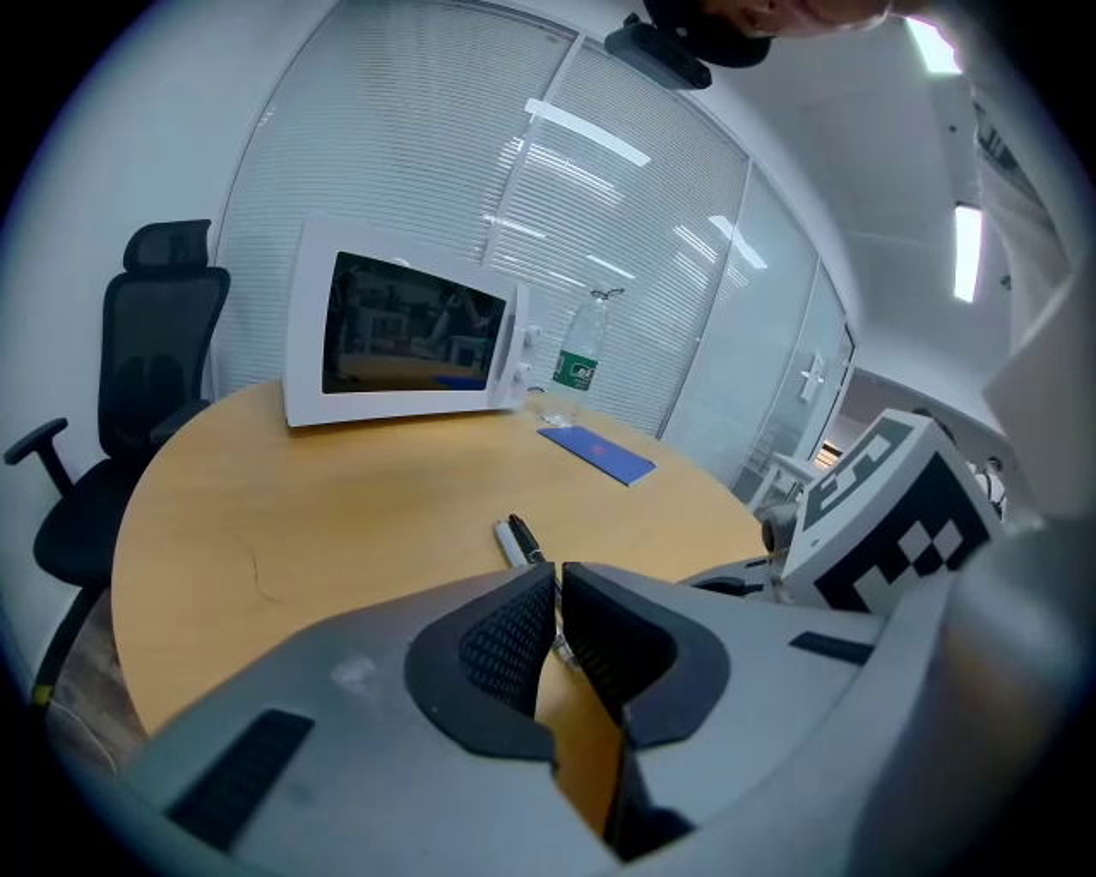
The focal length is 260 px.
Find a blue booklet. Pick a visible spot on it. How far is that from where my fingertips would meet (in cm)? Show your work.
Where the fingertips would meet: pixel (570, 556), depth ~ 11.0 cm
Blue booklet: pixel (600, 453), depth ~ 49.2 cm
Ahead = object depth - fingertip depth = 49.2 - 11.0 = 38.2 cm
Right of the fingertips ~ 8.3 cm
Down from the fingertips ~ -2.4 cm
Distance = sqrt(ahead**2 + right**2 + down**2) = sqrt(38.2**2 + 8.3**2 + (-2.4)**2) = 39.2 cm
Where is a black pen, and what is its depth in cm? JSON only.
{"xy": [526, 543], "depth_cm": 21.4}
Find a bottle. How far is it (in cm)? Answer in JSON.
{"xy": [579, 351], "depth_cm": 52.5}
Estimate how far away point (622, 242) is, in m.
0.89
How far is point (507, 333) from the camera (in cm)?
43.7
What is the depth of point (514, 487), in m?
0.31
